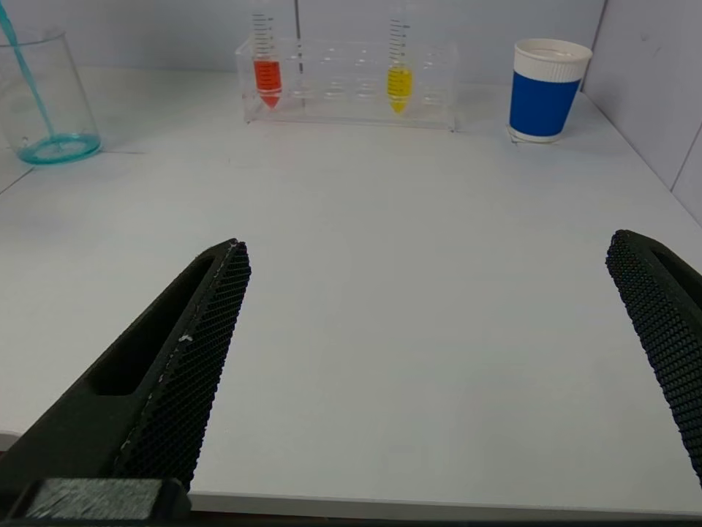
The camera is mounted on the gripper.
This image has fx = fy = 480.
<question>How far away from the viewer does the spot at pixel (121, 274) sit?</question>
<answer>about 33.7 centimeters</answer>
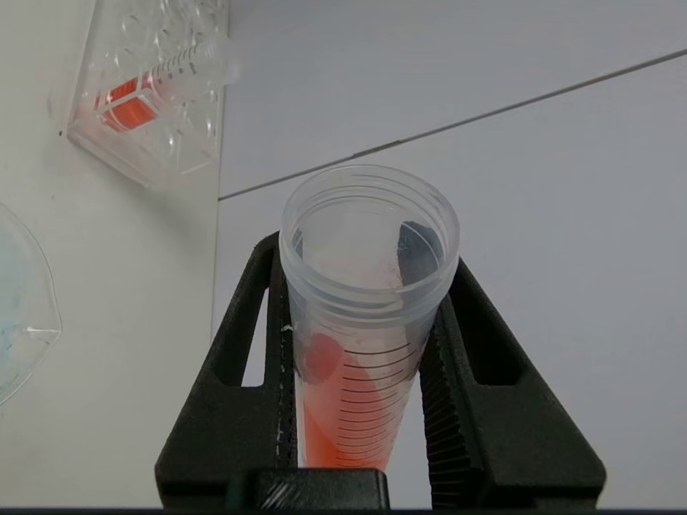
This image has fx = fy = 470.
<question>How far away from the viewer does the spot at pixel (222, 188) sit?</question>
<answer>about 48.5 centimeters</answer>
